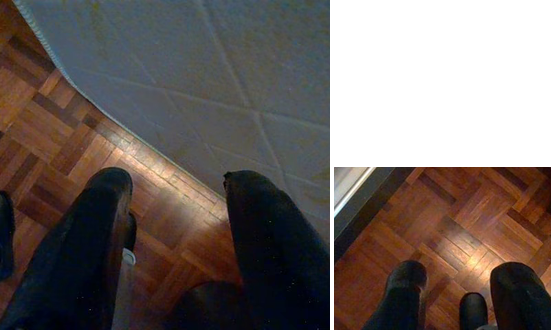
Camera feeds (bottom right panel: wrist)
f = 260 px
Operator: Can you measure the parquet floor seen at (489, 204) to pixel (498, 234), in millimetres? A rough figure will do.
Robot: roughly 81 millimeters
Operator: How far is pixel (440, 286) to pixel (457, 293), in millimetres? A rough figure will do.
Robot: ~49 millimeters
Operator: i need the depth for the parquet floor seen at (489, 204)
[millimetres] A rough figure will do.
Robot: Somewhere near 660 millimeters.
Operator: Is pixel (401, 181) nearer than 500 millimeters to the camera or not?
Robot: No
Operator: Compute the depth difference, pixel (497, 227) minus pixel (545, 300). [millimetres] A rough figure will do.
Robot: Pixel (497, 227) sits 580 millimeters further back.
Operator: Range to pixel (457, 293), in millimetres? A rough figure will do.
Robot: Roughly 632 millimeters from the viewpoint.
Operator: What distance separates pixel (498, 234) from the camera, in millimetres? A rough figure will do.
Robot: Around 650 millimeters.
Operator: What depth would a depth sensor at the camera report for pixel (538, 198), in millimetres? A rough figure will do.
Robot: It's 658 millimeters away.
